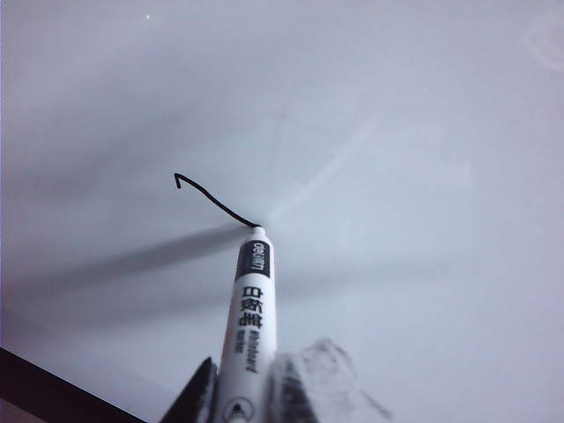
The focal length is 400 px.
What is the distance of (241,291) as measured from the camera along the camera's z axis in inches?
5.18

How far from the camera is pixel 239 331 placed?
11.1cm

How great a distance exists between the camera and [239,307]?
122mm
